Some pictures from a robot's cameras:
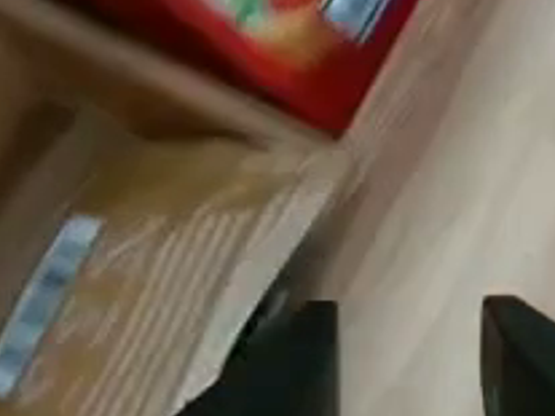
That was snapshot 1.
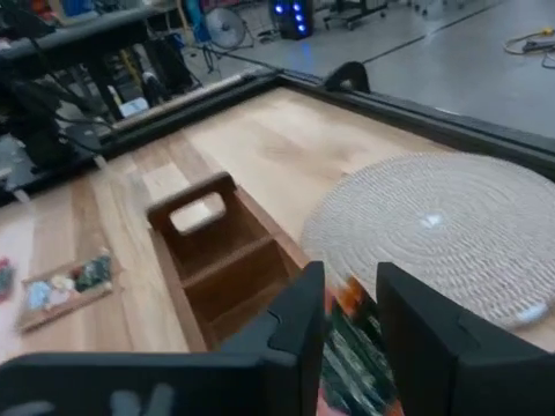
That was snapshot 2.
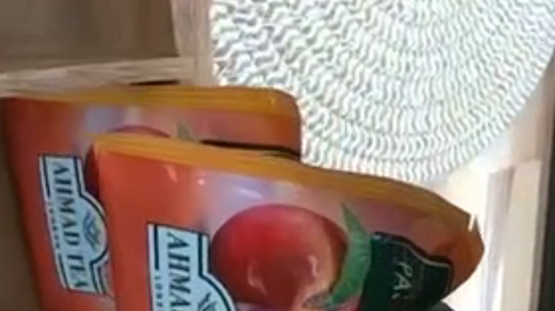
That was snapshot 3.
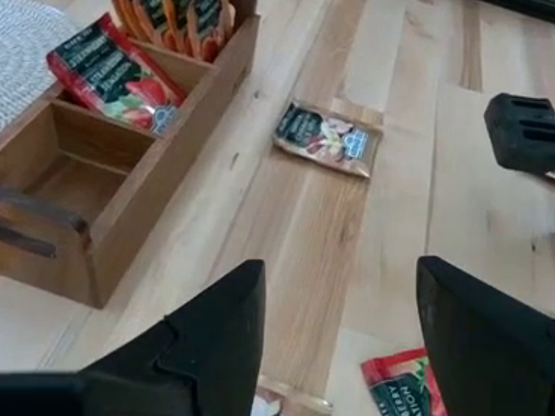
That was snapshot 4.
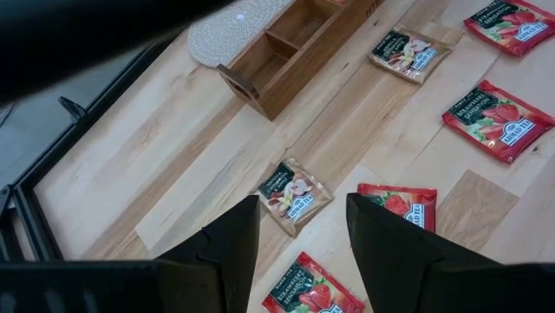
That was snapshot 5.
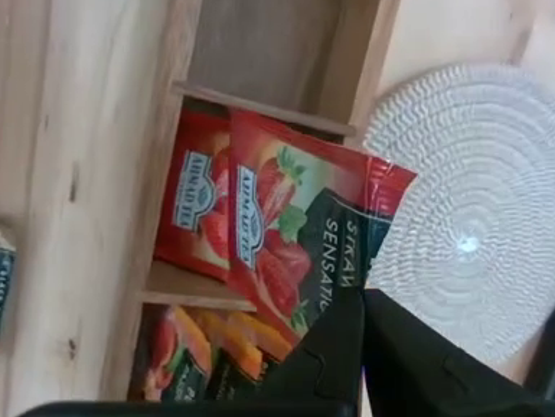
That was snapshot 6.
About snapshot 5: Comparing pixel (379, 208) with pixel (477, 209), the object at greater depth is pixel (477, 209).
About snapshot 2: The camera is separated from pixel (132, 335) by 28.1 centimetres.
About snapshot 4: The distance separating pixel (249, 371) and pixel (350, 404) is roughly 17.1 centimetres.
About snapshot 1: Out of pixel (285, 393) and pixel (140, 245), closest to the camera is pixel (285, 393).
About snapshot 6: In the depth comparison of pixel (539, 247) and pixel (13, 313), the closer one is pixel (13, 313).
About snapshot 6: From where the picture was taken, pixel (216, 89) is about 20.8 centimetres away.
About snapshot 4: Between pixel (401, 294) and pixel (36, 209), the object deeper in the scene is pixel (401, 294).
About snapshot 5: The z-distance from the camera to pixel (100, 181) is 42.8 centimetres.
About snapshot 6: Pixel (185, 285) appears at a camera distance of 19.0 centimetres.
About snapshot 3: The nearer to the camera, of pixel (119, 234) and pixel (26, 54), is pixel (119, 234).
